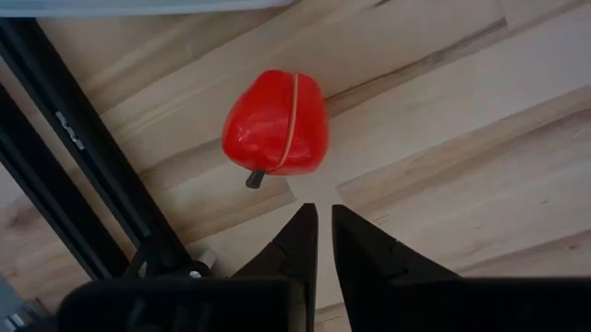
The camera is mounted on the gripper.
Give me the range from the camera to pixel column 458, row 23.
(A) 16.7 cm
(B) 36.3 cm
(A) 16.7 cm
Checking: how far is pixel column 556, row 102 from pixel column 458, row 23?
(A) 7.5 cm
(B) 4.1 cm
(A) 7.5 cm
Depth estimate for pixel column 129, row 193, please.
(A) 57.7 cm
(B) 20.8 cm
(C) 96.1 cm
(D) 34.6 cm
(B) 20.8 cm
Is pixel column 497, row 238 farther from the camera than pixel column 556, row 102, or is it the other way around?
(A) pixel column 497, row 238
(B) pixel column 556, row 102
(A) pixel column 497, row 238
How far back from the lens is pixel column 511, row 64?
(A) 17.1 cm
(B) 3.5 cm
(C) 37.4 cm
(D) 7.8 cm
(A) 17.1 cm
is pixel column 558, row 268 further away than 10 cm from cam
(A) Yes
(B) No
(A) Yes
depth of pixel column 292, row 38
(A) 127.7 cm
(B) 18.0 cm
(C) 66.4 cm
(D) 34.6 cm
(B) 18.0 cm
